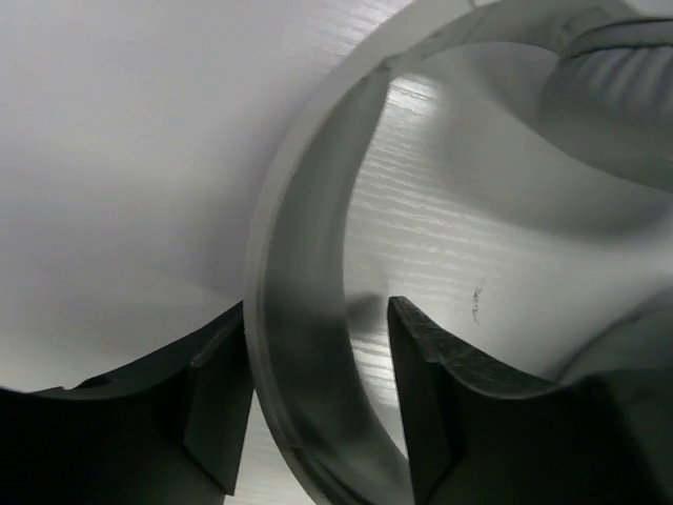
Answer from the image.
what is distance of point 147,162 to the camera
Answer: approx. 13.4 centimeters
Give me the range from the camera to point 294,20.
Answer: approx. 13.0 centimeters
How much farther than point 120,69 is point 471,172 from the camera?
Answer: approx. 2.3 centimeters
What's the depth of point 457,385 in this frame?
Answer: approx. 6.9 centimeters
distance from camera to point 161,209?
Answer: approx. 13.8 centimeters
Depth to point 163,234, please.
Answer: approx. 14.0 centimeters
